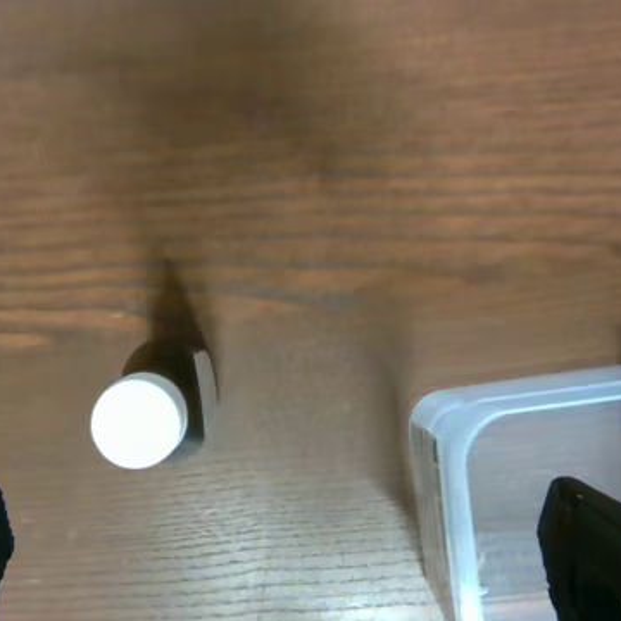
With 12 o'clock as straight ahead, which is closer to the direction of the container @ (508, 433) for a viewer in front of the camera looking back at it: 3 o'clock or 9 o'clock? 9 o'clock
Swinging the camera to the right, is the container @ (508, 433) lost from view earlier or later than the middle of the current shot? later
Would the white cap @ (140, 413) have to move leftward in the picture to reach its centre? no
